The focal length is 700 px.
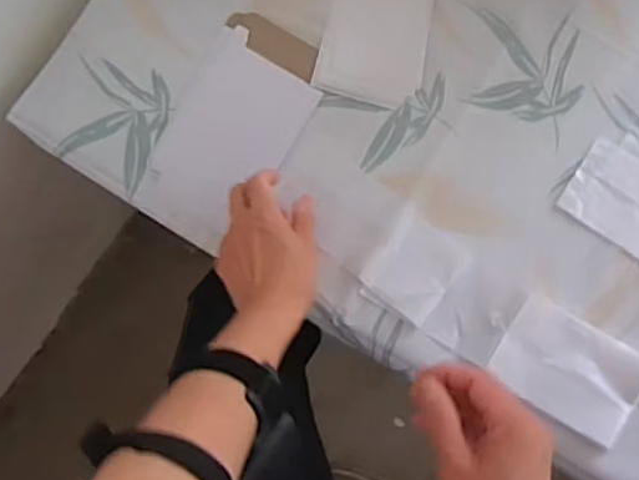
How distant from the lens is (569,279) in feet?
1.895

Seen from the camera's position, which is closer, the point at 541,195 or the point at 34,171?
the point at 541,195

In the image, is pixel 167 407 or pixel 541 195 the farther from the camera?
pixel 541 195

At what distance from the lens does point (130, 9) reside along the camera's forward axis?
62.4cm

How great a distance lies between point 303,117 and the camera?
2.007 ft

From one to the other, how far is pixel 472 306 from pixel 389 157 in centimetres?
14.6

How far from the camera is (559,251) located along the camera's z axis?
1.908 ft

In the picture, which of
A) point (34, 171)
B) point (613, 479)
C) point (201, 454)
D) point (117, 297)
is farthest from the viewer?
point (117, 297)

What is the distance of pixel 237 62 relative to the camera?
61.7 cm

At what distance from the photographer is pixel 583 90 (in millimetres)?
602

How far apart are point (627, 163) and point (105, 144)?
45.4 cm

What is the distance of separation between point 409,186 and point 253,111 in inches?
5.95

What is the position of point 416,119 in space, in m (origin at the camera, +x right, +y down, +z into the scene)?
(0.085, -0.106, 0.607)

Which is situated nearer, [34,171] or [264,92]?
[264,92]

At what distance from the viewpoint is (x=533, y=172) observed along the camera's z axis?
1.956ft

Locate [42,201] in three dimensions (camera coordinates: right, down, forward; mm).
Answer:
(-314, -44, 808)

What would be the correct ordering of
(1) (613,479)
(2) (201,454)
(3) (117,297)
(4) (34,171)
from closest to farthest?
(2) (201,454)
(1) (613,479)
(4) (34,171)
(3) (117,297)

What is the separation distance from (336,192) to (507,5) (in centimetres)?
22.8

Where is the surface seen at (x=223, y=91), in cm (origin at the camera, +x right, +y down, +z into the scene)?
(-8.4, -13.0, 61.5)

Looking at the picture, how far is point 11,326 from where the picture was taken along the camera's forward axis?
3.038ft

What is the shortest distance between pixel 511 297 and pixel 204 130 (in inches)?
11.79

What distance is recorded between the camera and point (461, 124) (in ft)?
1.987

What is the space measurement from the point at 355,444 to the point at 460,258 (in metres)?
0.480
